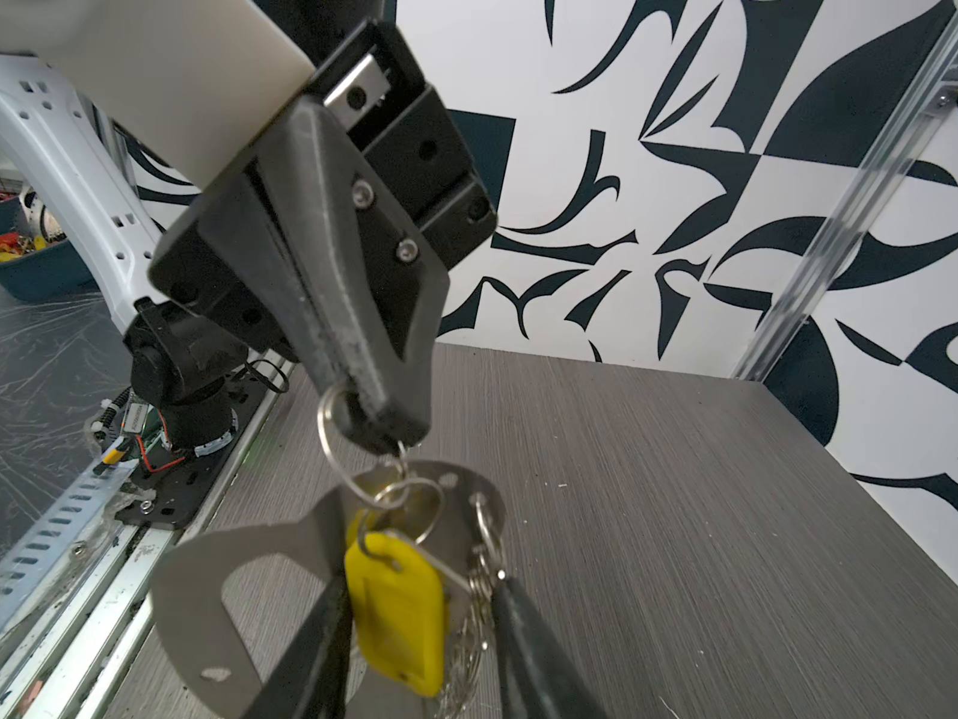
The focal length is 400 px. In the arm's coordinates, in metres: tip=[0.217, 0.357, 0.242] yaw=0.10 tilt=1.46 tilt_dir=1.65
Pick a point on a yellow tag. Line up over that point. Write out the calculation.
Yellow tag: pixel (397, 600)
Going straight down, the gripper lands at: (421, 596)
Error right in the picture ≈ -0.007 m
Error up in the picture ≈ -0.006 m
Picture right, in the arm's axes = (cos(yaw), sin(yaw)) = (cos(0.10), sin(0.10)) = (0.995, 0.100)
Picture up, in the arm's axes = (-sin(yaw), cos(yaw)) = (-0.100, 0.995)
Move = error right × picture right + error up × picture up = -0.007 × (0.995, 0.100) + (-0.006) × (-0.100, 0.995) = (-0.006, -0.007) m
Goal = tip + move = (0.217, 0.357) + (-0.006, -0.007) = (0.211, 0.350) m
Distance to move = √((-0.006)² + (-0.007)²) = 0.009 m
Lined up before the move (within 0.02 m)? 0.009 < 0.02, so yes
